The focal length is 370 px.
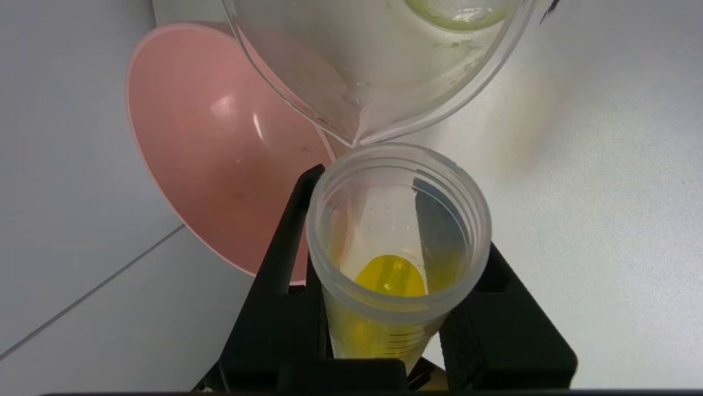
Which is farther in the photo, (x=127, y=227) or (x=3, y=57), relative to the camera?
(x=127, y=227)

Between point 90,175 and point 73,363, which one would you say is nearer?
point 90,175

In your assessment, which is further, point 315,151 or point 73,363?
point 73,363

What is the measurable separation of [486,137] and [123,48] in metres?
0.252

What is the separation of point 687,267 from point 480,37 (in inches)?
5.91

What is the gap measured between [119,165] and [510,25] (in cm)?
29.4

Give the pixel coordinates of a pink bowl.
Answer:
[225, 155]

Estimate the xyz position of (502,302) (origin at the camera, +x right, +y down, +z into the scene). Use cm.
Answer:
(3.0, 2.1, 7.6)

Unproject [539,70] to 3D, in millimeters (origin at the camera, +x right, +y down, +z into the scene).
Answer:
(85, -58, 169)

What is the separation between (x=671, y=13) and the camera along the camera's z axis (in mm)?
139

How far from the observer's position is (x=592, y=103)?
6.49 inches

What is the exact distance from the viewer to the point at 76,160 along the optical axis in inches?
10.20

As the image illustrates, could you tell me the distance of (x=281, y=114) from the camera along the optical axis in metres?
0.244

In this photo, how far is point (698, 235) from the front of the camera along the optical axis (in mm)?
173

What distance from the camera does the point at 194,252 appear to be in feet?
1.428

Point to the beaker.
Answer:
(381, 57)

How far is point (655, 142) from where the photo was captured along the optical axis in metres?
0.162

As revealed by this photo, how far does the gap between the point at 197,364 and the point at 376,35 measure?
0.564 m

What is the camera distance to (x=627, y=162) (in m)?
0.171
